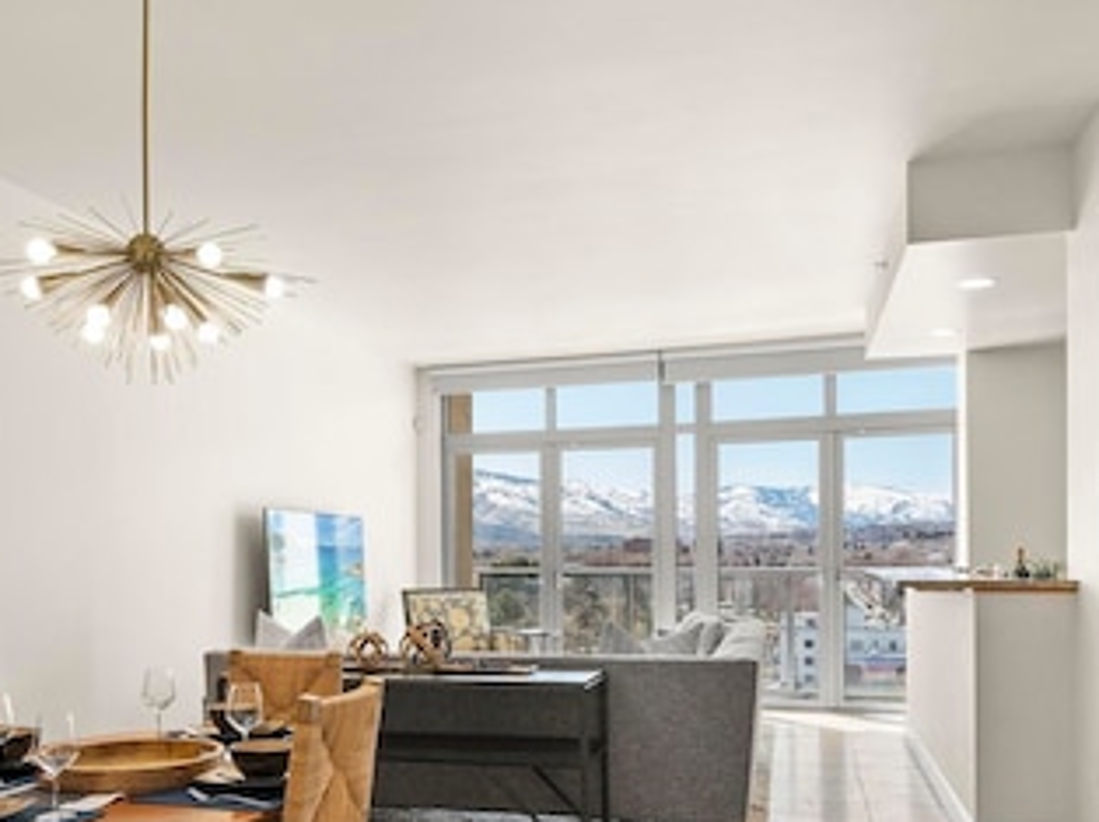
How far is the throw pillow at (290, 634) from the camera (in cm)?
547.7
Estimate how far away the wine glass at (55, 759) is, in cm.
226.9
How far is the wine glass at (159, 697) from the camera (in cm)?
263.5
